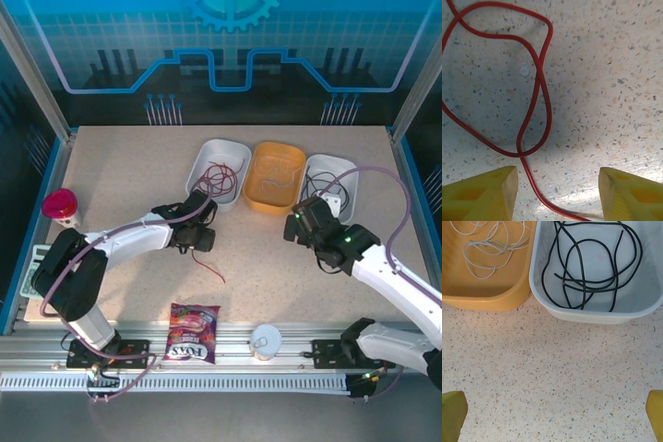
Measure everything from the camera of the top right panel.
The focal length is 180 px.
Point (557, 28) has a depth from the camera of 0.132m.
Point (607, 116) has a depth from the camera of 0.136m.
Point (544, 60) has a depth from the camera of 0.133m.
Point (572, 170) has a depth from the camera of 0.138m.
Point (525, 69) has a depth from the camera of 0.133m.
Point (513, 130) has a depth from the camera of 0.136m.
